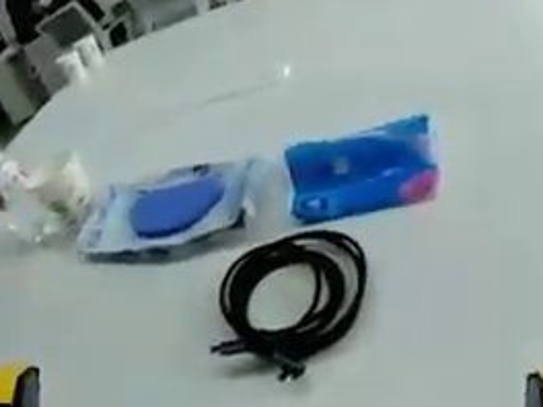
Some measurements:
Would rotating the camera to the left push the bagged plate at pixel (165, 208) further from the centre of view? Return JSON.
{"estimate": "no"}
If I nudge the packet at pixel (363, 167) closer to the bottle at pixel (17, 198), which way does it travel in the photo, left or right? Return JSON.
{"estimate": "left"}
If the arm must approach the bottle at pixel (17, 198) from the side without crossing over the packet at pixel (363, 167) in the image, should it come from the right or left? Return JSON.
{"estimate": "left"}
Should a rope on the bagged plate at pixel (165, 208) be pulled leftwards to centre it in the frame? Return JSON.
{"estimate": "no"}
